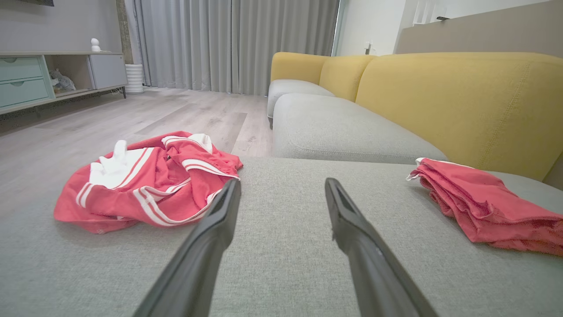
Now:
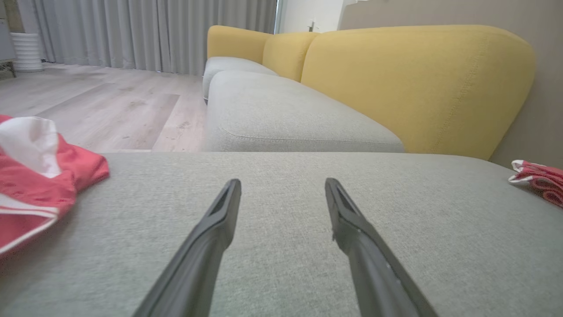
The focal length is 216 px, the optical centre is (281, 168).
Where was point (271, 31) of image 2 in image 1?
[328, 54]
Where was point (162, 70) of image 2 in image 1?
[231, 91]
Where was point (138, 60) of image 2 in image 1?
[213, 83]
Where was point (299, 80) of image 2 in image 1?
[354, 100]
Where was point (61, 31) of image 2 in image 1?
[157, 61]
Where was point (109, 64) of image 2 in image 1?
[191, 87]
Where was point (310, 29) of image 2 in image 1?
[367, 51]
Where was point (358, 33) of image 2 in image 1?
[411, 59]
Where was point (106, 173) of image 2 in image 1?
[241, 165]
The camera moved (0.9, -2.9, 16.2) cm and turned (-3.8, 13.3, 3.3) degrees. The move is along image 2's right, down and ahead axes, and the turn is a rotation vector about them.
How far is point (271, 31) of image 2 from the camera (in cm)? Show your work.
Same point in image 1: (328, 54)
Lens distortion: small
Without the rotation = (328, 54) rotated by (3.8, -13.3, -3.3) degrees = (271, 36)
Shift in y = 36 - 31 = 5 px, too small to triangulate
Depth ≈ 312.7 cm
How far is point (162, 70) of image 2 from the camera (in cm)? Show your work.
Same point in image 1: (231, 91)
Lens distortion: small
Without the rotation = (231, 91) rotated by (3.8, -13.3, -3.3) degrees = (166, 71)
Shift in x = 166 - 162 = 4 px, too small to triangulate
Depth ≈ 296.4 cm
